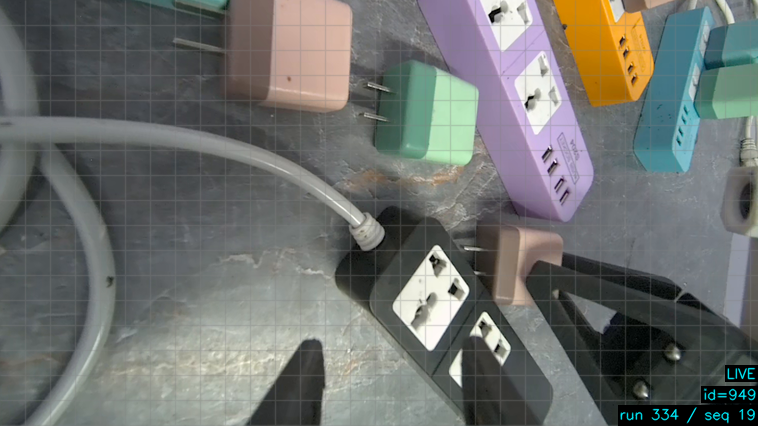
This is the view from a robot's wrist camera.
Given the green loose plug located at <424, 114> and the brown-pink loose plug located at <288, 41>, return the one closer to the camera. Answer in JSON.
{"answer": "brown-pink loose plug"}
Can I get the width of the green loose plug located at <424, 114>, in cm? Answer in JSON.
{"answer_cm": 5.0}
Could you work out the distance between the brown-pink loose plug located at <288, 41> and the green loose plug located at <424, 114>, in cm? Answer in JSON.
{"answer_cm": 6.6}
